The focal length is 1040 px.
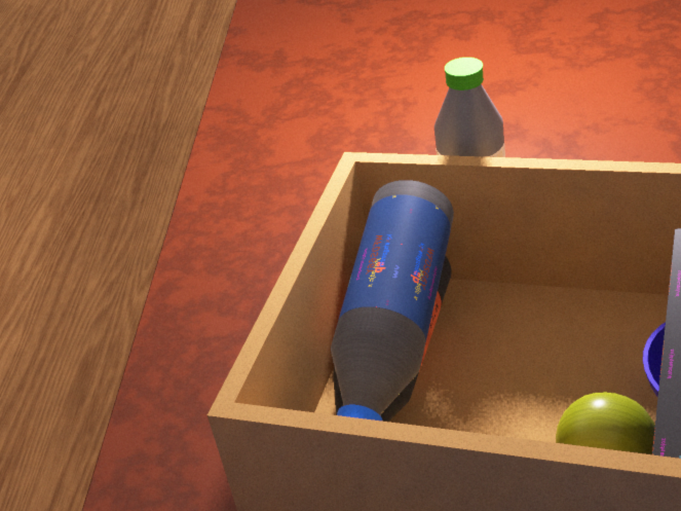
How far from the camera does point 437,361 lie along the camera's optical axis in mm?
821

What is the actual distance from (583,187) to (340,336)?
0.238m

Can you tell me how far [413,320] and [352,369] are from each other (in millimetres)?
55

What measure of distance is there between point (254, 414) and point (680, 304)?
0.276 meters

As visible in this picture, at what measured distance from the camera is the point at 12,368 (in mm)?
1958

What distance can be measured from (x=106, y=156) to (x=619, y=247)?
190.5cm

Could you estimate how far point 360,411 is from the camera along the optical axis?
667 millimetres

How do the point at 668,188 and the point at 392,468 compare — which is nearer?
the point at 392,468

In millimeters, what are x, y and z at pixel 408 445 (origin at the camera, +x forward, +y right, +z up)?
(605, 39, -110)

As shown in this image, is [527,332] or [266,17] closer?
[527,332]

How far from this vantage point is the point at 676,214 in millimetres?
794

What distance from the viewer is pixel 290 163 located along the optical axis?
1.091 m

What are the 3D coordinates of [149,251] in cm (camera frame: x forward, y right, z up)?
(219.8, -40.5, 0.9)

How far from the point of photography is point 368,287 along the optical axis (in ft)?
2.341

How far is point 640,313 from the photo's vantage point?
831mm

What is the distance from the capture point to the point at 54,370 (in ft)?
6.351

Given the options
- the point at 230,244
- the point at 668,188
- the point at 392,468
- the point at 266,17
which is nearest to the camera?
the point at 392,468
